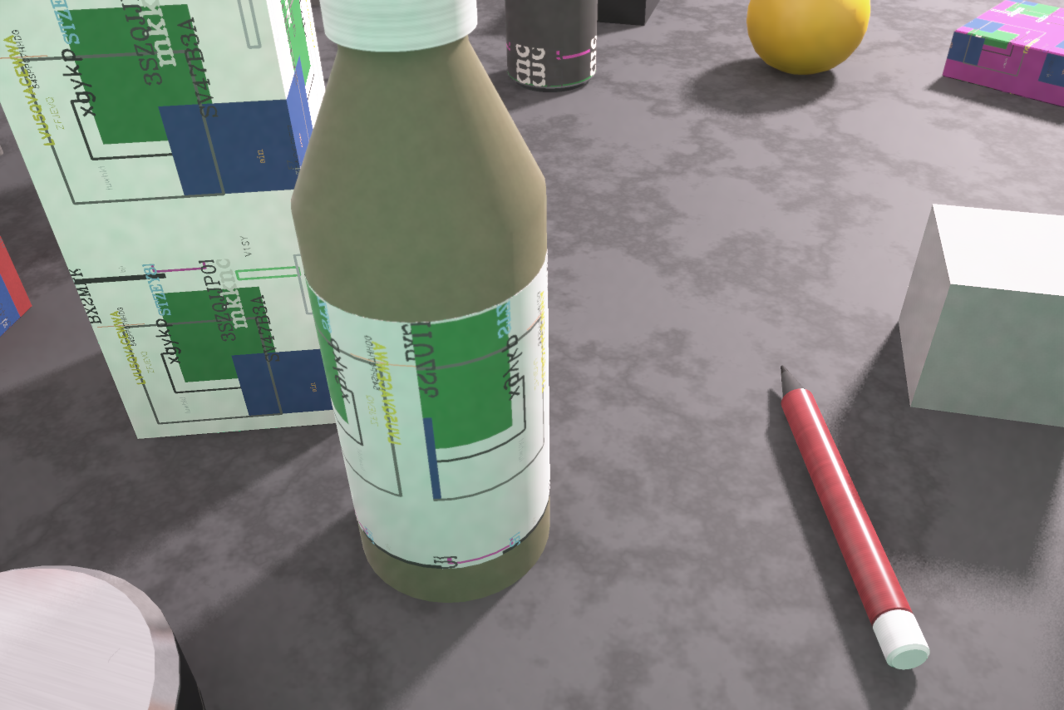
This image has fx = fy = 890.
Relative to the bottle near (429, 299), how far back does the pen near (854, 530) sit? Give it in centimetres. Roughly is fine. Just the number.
7
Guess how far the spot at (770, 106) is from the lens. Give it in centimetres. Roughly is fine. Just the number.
50
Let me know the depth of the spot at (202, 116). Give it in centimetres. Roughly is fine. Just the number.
23
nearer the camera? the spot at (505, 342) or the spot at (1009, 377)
spot at (505, 342)
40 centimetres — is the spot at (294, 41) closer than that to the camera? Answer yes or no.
Yes.
